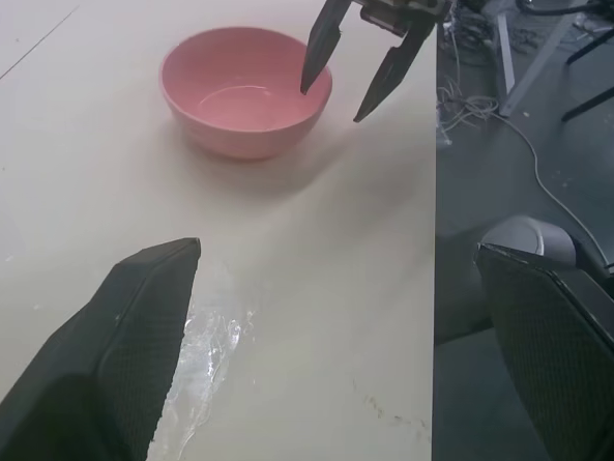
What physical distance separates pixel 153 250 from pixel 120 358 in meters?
0.03

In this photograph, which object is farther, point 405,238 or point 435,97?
point 435,97

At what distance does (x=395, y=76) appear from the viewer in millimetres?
262

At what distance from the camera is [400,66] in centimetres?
25.8

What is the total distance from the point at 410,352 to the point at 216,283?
0.13m

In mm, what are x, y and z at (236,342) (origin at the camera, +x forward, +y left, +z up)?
(238, 41, -65)

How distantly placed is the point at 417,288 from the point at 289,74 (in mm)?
202

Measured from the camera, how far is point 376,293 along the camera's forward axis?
0.26 meters

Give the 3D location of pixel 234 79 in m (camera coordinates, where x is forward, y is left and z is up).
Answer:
(0.342, 0.061, 0.128)

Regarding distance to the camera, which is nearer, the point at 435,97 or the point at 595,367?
the point at 595,367

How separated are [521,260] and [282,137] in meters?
0.22

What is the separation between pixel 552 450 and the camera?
0.07 meters

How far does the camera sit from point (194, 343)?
0.24m

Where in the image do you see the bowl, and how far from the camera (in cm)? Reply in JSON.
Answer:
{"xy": [244, 91], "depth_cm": 34.5}

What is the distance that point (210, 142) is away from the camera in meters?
0.28

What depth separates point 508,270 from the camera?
88mm

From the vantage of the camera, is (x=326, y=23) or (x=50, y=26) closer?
(x=326, y=23)

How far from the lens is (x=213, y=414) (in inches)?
8.55
